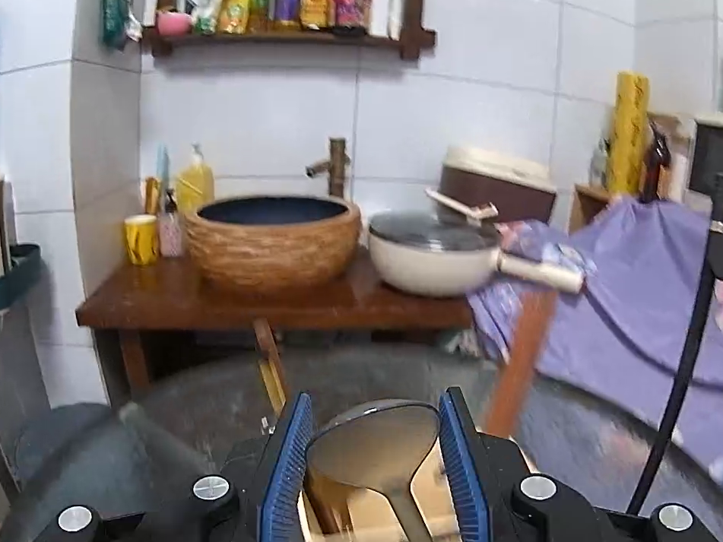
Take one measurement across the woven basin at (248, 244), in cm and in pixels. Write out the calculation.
Actual span: about 35.0 cm
Edge pixels: (186, 245), (356, 245)
Span in pixels = 356 - 186 = 170 px
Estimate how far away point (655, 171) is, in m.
1.031
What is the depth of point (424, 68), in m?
1.180
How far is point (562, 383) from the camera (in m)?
0.656
